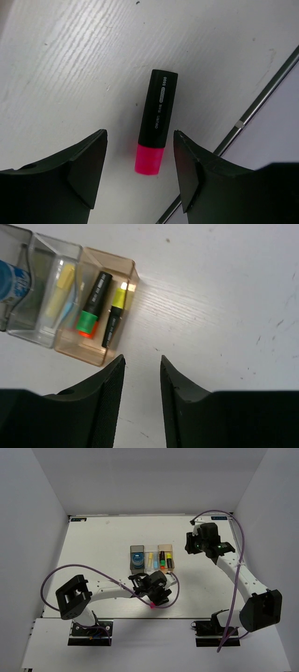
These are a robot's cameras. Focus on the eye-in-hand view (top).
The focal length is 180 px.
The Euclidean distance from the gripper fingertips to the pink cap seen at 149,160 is 43 mm.
